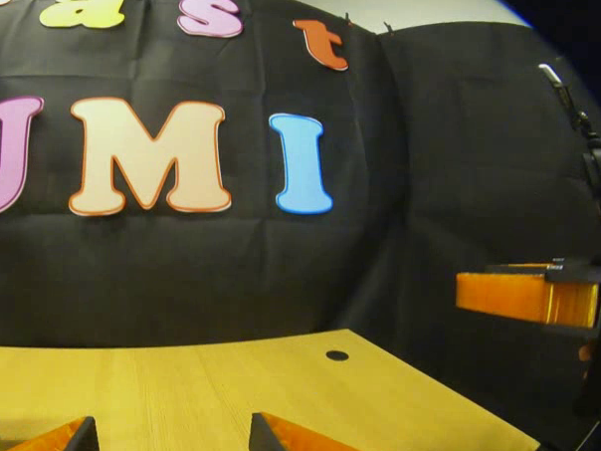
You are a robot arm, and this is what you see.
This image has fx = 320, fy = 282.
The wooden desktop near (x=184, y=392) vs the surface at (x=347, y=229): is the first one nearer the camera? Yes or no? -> yes
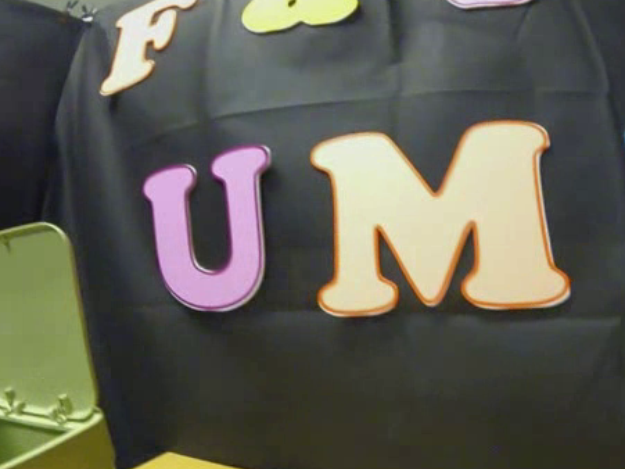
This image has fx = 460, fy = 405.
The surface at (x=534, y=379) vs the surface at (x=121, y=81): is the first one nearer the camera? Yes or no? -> yes
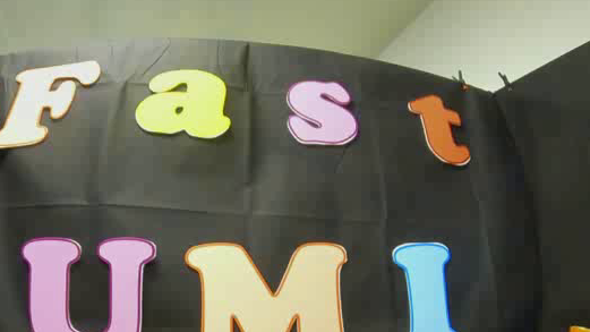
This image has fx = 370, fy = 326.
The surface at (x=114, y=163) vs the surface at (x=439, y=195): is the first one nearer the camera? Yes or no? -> yes
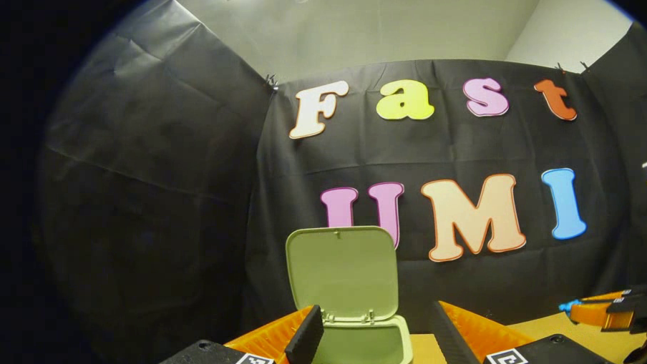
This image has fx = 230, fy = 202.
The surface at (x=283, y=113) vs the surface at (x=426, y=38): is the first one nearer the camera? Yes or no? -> yes
